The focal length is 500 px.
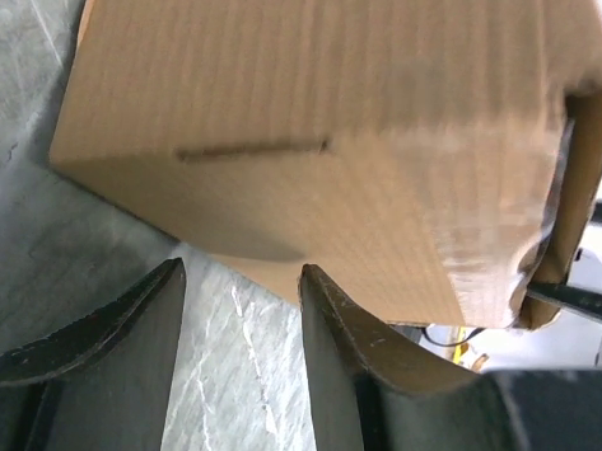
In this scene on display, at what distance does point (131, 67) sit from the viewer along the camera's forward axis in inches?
3.89

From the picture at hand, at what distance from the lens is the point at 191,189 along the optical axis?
0.345ft

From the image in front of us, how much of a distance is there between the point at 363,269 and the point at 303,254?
0.064ft

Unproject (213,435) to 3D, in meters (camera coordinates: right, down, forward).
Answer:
(-0.036, 0.086, 0.203)

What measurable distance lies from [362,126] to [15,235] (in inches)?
3.12

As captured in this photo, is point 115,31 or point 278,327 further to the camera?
point 278,327

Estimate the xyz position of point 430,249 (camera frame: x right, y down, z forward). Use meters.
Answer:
(0.031, 0.006, 0.125)

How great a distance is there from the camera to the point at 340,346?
86 mm

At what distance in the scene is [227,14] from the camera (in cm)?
9.3

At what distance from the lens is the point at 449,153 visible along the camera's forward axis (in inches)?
3.14

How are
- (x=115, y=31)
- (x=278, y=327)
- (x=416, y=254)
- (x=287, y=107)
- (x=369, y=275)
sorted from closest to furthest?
(x=287, y=107) < (x=115, y=31) < (x=416, y=254) < (x=369, y=275) < (x=278, y=327)

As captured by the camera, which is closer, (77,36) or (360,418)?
(360,418)

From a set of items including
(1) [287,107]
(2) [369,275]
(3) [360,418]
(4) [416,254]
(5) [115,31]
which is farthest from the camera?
(2) [369,275]

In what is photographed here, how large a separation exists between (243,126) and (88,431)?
0.175ft

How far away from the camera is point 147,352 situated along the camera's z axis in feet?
0.338

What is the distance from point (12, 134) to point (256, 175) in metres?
0.054

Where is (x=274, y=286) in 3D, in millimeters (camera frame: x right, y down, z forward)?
(-11, 24, 198)

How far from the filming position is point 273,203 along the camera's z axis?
4.24 inches

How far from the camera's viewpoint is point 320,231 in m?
0.122

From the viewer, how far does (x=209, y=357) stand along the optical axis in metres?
0.190

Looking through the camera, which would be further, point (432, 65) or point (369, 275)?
point (369, 275)

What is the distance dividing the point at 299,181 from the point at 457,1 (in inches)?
1.57
